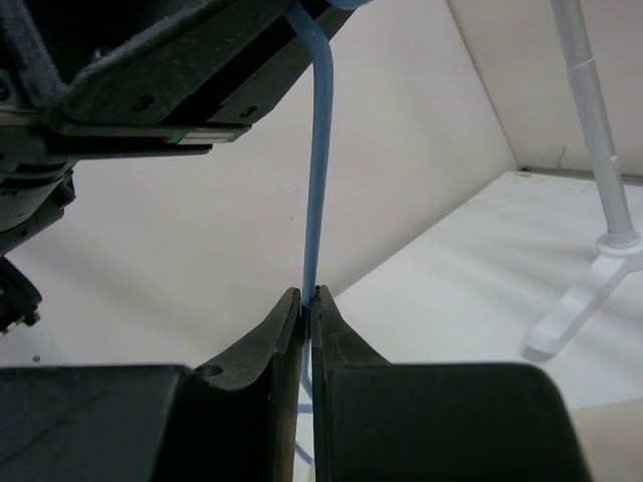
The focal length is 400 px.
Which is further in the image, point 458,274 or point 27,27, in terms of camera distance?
point 458,274

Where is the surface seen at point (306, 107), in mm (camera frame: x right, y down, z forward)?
(-30, -247, 721)

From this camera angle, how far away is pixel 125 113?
84 millimetres

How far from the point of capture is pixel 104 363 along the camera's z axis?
0.761m

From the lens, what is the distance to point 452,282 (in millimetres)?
634

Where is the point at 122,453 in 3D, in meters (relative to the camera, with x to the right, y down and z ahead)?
(-0.015, 0.016, 0.030)

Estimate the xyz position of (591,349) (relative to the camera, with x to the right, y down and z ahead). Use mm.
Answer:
(285, 113, 418)

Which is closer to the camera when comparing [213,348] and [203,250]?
[203,250]

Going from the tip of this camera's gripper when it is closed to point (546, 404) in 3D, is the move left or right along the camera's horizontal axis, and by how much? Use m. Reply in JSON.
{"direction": "right", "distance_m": 0.023}

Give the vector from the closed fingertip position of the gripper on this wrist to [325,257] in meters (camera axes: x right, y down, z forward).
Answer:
(0.008, 0.009, 0.656)

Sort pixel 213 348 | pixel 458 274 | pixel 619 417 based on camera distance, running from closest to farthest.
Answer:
1. pixel 619 417
2. pixel 458 274
3. pixel 213 348

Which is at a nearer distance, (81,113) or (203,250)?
(81,113)

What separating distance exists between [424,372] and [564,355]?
1.577ft

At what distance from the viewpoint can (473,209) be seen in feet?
2.562

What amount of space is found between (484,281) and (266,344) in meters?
0.567

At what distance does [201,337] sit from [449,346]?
49.2 cm

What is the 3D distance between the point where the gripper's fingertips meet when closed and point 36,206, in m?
0.120

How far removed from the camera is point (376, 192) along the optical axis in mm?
794

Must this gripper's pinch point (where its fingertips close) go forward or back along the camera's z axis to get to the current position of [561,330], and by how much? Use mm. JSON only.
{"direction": "forward", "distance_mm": 287}

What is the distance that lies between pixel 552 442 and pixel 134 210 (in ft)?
2.492

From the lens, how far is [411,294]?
0.666 meters

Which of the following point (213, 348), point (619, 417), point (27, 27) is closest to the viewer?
point (27, 27)

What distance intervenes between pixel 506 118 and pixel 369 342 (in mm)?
528

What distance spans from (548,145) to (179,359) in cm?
82.6

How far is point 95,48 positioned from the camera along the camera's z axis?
0.265ft

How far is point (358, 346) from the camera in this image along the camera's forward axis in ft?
0.289

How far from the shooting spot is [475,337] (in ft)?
1.698
